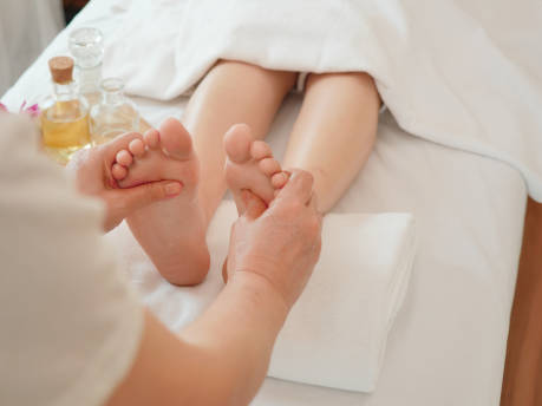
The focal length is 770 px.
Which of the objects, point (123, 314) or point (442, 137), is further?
point (442, 137)

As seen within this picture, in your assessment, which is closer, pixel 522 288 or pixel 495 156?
pixel 495 156

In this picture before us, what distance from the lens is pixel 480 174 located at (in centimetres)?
134

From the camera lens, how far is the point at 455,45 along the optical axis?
1.54m

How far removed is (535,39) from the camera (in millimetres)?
1643

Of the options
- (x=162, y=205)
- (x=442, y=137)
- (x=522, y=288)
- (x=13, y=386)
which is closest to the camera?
(x=13, y=386)

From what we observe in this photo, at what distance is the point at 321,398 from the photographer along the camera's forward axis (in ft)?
3.31

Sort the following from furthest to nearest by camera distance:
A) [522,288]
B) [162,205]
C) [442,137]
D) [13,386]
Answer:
[522,288] → [442,137] → [162,205] → [13,386]

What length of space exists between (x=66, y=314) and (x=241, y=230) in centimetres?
54

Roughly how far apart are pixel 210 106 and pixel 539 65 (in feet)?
2.40

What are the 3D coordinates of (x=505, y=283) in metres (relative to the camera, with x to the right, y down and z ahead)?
(0.36, 0.12, 1.19)

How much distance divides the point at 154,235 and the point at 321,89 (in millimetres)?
453

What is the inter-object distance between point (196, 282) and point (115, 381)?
0.62 meters

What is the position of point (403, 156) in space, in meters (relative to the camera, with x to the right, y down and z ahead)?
(0.23, -0.08, 1.36)

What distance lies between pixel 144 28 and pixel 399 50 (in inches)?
20.9

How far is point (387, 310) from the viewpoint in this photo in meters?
1.05

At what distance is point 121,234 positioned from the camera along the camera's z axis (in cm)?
117

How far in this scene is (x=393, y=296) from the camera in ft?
3.52

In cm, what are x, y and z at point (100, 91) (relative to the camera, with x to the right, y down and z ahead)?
(-30, -20, 135)

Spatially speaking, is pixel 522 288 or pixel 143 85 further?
pixel 522 288

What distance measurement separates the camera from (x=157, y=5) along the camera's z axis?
163 cm

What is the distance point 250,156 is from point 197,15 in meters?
0.57

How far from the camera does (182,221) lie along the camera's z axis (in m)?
1.04
